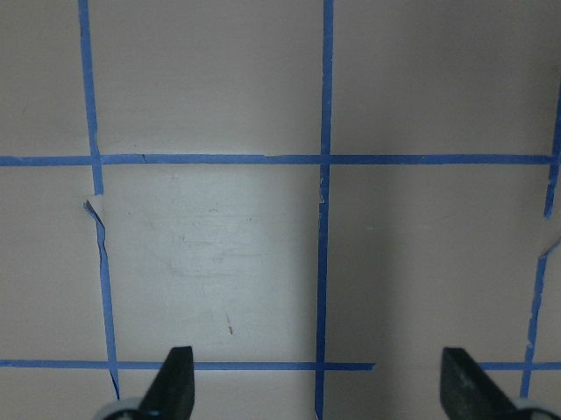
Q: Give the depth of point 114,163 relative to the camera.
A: 430 mm
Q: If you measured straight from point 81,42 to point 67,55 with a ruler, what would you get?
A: 20 mm
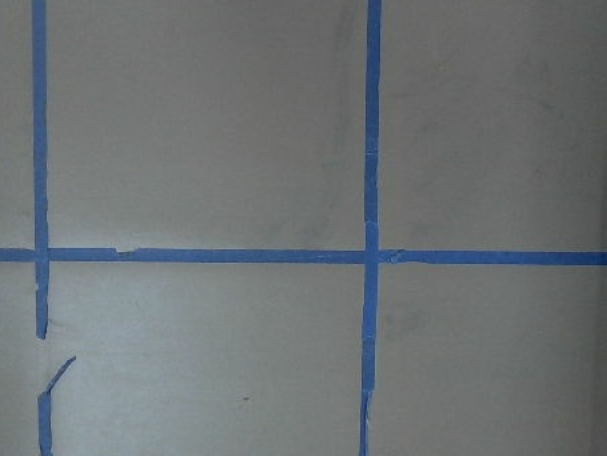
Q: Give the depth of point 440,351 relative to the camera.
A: 469 mm
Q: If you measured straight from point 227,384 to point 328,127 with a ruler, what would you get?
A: 210 mm
